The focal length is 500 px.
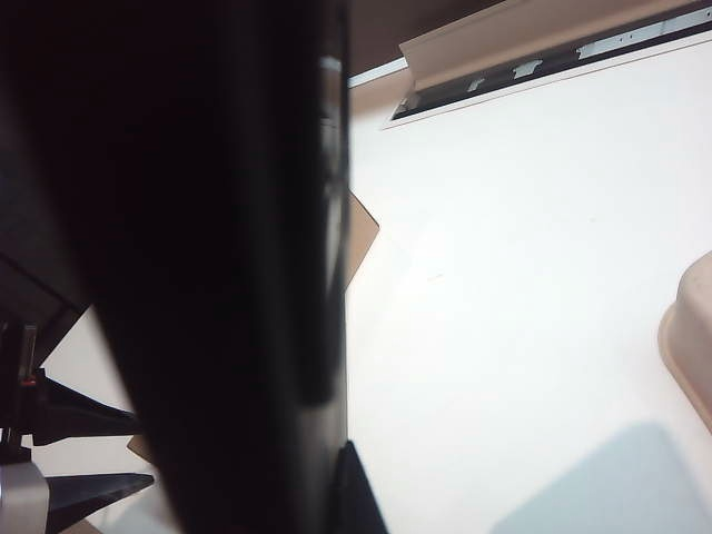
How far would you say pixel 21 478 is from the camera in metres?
0.296

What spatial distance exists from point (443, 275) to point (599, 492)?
0.211m

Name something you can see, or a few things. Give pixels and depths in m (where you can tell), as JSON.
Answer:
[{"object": "cream tray", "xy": [691, 346], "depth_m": 0.266}, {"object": "phone", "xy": [211, 268]}]

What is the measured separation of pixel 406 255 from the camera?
480 millimetres

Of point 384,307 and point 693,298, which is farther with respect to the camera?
point 384,307

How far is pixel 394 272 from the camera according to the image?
18.68 inches

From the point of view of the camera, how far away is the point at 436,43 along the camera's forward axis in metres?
0.675

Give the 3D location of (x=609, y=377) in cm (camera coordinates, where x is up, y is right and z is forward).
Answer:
(-6.6, 14.4, 29.7)

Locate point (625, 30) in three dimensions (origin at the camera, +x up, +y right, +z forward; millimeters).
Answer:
(240, 270, 519)

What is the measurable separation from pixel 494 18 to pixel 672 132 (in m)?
0.307

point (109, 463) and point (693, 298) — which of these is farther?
point (109, 463)

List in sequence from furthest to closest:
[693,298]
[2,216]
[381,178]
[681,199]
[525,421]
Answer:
[2,216], [381,178], [681,199], [525,421], [693,298]

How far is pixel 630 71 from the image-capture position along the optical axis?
0.471 m

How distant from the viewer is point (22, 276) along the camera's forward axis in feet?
7.107

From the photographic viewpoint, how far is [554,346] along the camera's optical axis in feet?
1.083

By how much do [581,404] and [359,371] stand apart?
0.175 meters

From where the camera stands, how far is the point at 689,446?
25.1cm

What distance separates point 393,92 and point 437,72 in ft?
0.257
